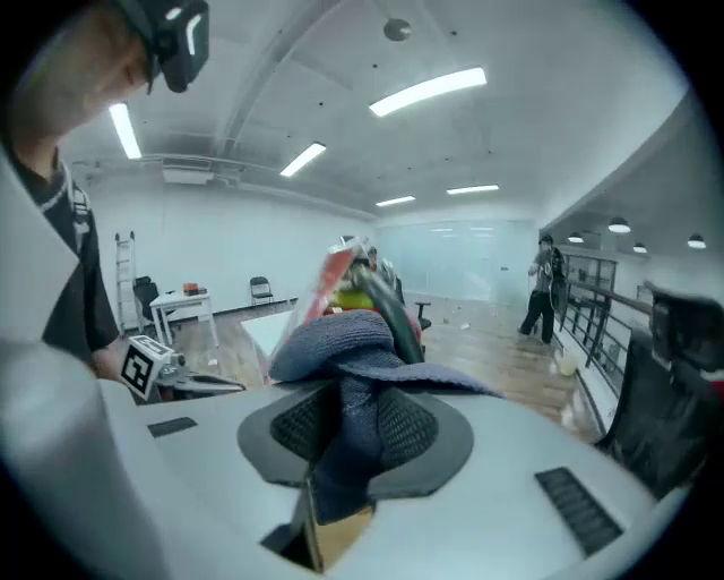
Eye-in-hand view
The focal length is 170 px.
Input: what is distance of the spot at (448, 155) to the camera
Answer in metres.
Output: Around 3.296 metres
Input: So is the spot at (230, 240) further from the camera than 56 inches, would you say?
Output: Yes
